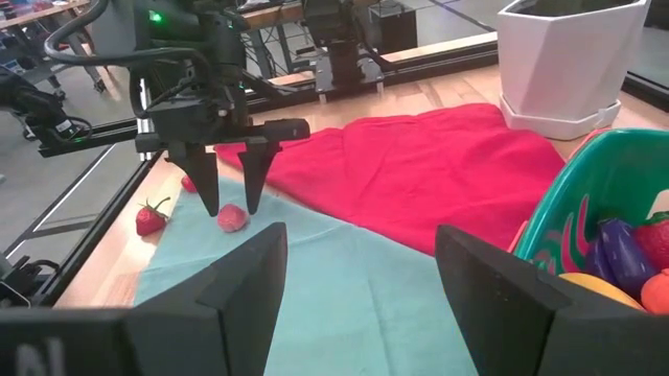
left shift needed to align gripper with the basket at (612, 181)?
no
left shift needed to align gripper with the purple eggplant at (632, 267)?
no
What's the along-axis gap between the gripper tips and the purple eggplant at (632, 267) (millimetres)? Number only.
95
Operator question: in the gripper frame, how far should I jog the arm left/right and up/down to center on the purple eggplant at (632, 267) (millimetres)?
right by 190, down by 75
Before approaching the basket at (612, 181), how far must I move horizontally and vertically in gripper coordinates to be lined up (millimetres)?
right by 201, down by 31
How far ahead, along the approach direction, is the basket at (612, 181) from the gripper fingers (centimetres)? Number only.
14.4
